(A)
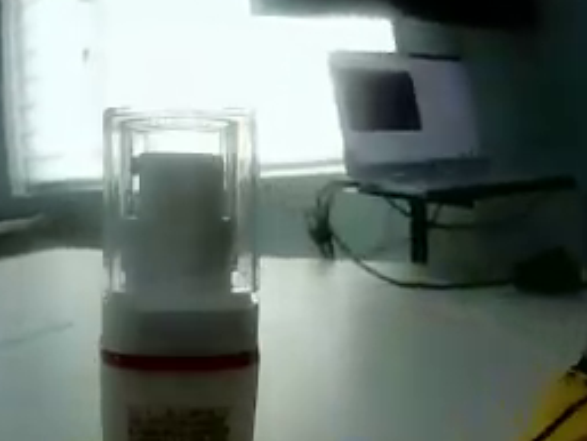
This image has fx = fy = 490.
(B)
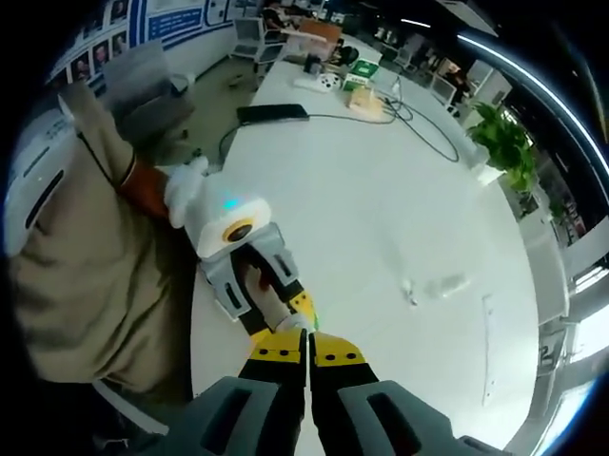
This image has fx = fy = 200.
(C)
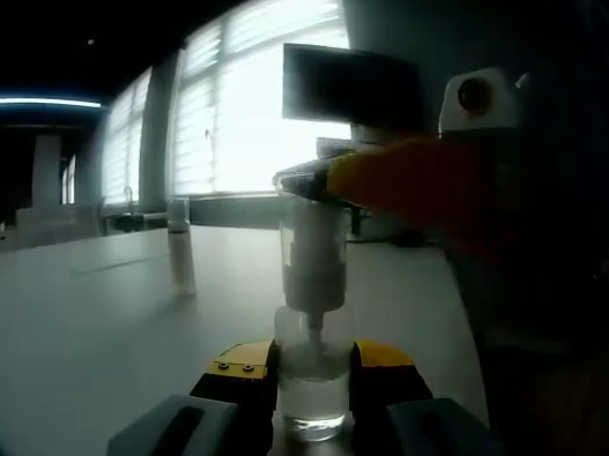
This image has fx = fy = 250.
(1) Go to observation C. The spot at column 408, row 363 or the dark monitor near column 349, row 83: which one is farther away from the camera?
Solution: dark monitor near column 349, row 83
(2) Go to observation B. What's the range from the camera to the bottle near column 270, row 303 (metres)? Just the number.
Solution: 0.233
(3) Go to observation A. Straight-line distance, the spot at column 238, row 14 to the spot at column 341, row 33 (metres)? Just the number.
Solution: 0.357
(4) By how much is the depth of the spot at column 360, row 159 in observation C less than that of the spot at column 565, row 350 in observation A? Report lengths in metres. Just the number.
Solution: 0.283
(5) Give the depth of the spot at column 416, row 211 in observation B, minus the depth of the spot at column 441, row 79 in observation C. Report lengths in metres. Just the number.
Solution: -0.512
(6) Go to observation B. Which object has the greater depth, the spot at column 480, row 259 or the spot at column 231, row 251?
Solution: spot at column 480, row 259
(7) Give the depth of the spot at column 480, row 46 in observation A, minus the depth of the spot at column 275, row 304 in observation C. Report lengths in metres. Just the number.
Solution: 0.737
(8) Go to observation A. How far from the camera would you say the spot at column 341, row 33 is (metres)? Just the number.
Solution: 1.283
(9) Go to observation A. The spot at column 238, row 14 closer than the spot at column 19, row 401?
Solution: no
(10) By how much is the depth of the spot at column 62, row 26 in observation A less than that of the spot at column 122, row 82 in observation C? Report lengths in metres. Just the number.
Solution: 0.854
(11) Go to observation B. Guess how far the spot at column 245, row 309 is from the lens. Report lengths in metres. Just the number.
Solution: 0.172
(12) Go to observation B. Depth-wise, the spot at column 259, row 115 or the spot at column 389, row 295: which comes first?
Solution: spot at column 389, row 295
